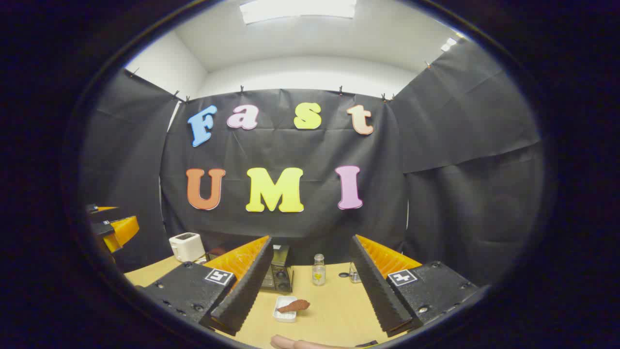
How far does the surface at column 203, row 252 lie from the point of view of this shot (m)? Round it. 0.69m from the camera.
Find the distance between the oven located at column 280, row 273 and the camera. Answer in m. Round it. The camera is 0.44m from the oven located at column 280, row 273.
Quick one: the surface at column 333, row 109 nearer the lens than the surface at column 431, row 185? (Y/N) N
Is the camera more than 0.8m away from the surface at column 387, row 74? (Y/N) Y
